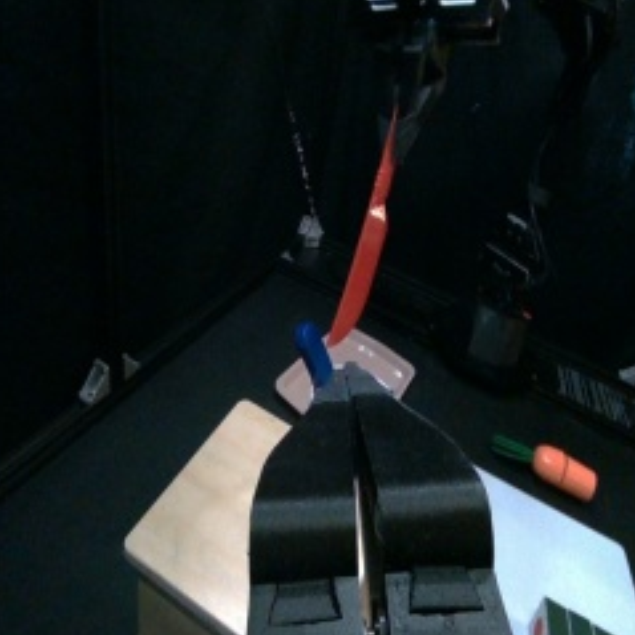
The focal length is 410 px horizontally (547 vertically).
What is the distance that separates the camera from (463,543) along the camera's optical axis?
0.236 feet

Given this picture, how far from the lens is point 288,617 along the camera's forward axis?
69 millimetres

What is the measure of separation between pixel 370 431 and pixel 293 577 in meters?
0.04

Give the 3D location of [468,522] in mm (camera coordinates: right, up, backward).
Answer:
(28, -28, -74)

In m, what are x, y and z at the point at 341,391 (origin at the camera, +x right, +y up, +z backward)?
(0.007, -0.016, -0.118)

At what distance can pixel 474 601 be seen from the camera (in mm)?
71

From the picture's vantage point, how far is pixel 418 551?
7.5 cm

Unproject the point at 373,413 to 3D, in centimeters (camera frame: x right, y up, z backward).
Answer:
(1.5, -1.9, -10.9)

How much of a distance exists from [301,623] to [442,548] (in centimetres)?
2.6

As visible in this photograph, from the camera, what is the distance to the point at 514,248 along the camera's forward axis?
0.62m

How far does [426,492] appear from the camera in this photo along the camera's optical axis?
3.13 inches

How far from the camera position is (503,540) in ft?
0.24

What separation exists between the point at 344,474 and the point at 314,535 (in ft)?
0.05

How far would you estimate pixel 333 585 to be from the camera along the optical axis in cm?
7.0

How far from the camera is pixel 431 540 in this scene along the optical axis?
0.236 feet
